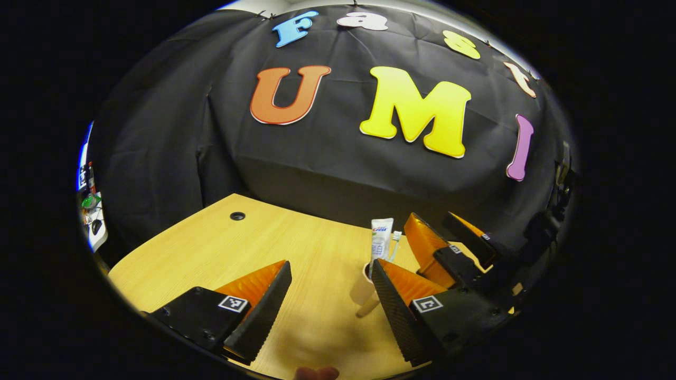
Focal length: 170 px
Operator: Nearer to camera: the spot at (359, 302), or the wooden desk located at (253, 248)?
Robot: The spot at (359, 302).
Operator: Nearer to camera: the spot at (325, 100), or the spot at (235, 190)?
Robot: The spot at (325, 100).
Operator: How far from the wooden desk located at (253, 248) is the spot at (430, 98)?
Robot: Roughly 73.2 centimetres.
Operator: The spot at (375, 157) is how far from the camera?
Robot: Roughly 52.8 centimetres.
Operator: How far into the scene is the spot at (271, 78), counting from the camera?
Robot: Roughly 46.5 centimetres.
